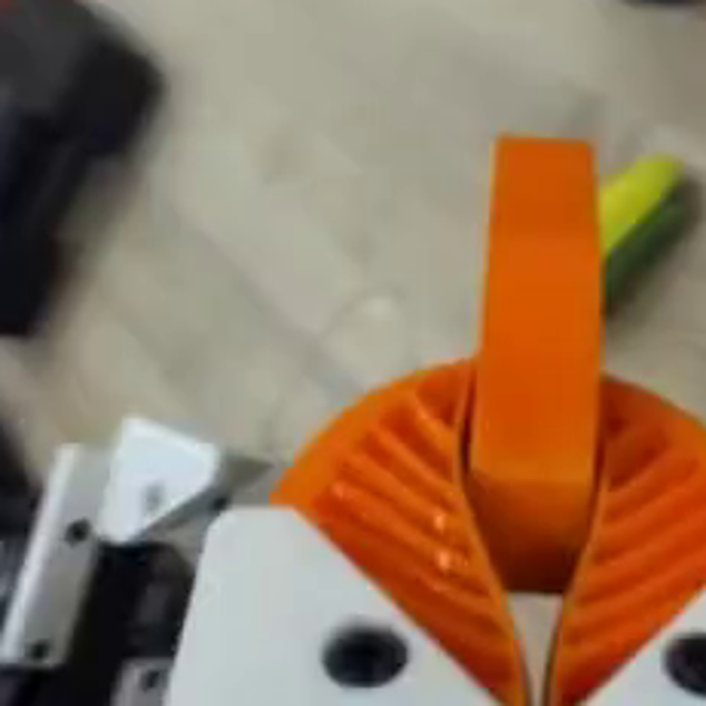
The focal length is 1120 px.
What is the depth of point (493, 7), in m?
0.59
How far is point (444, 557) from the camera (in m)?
0.16
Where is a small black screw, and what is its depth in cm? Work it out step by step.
Location: (362, 652)
Edge pixels: (325, 655), (408, 655)
Span in pixels = 408 − 325 = 83 px
True span ≈ 1.1 cm
Depth = focal length × true span ÷ span in pixels = 1120 × 1.1 ÷ 83 = 14.8 cm
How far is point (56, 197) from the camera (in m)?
0.80
